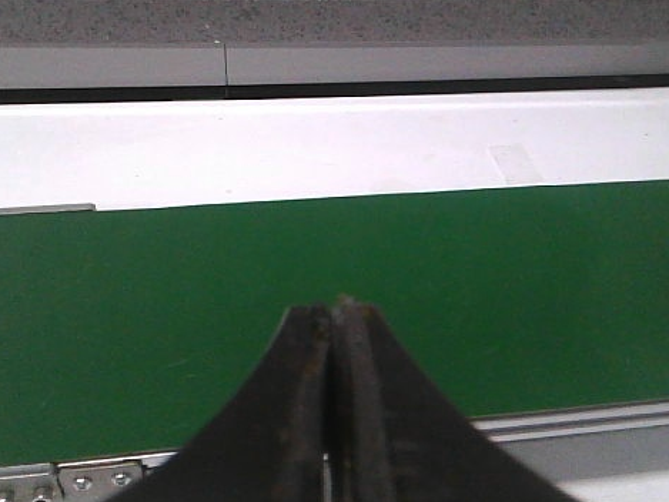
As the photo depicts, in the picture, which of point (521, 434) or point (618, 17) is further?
point (618, 17)

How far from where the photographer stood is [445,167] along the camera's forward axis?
0.548 m

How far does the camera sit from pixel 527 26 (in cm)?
56.9

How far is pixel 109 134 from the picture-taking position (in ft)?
1.798

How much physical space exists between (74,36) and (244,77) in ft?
0.452

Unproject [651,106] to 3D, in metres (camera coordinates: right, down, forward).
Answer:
(0.283, -0.130, 0.623)

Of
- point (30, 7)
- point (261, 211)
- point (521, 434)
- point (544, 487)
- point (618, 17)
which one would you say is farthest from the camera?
point (618, 17)

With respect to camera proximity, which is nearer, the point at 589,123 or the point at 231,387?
the point at 231,387

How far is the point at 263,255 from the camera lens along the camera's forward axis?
38.2 centimetres

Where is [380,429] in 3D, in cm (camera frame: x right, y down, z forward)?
(0.5, 1.8, 7.2)

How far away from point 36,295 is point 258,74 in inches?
11.85

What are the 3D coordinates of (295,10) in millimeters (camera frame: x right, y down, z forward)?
(-30, -187, 533)

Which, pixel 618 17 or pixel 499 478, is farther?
pixel 618 17

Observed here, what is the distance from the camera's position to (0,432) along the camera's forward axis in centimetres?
30.4

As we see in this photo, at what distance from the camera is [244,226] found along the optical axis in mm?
396

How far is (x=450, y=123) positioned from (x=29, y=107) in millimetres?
349

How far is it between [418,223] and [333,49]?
0.765 ft

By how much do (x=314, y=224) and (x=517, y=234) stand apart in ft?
0.382

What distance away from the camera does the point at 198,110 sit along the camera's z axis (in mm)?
578

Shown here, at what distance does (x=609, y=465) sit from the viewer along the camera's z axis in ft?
1.267

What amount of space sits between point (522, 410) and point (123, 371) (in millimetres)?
183

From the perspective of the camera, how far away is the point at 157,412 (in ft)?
1.034

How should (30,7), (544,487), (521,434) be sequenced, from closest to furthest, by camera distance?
(544,487) < (521,434) < (30,7)
